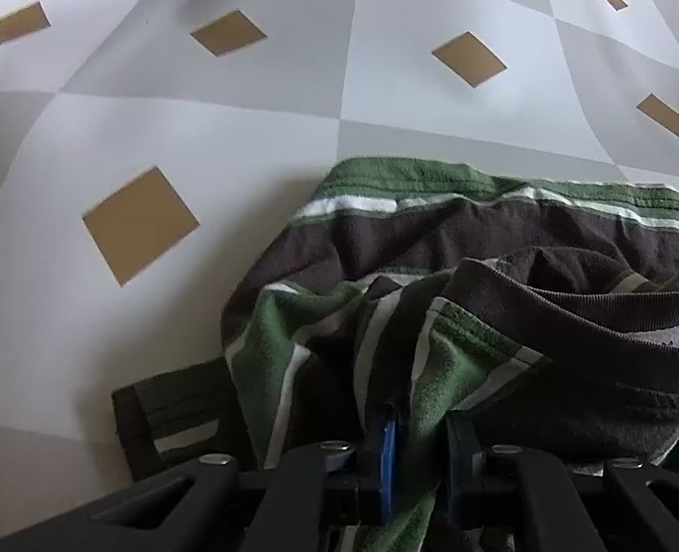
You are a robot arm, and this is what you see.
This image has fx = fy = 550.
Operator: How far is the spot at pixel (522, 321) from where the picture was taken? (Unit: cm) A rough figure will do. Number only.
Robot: 13
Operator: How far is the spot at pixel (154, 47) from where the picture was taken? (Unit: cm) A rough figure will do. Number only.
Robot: 33
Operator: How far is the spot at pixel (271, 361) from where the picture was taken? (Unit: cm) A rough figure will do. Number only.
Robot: 15
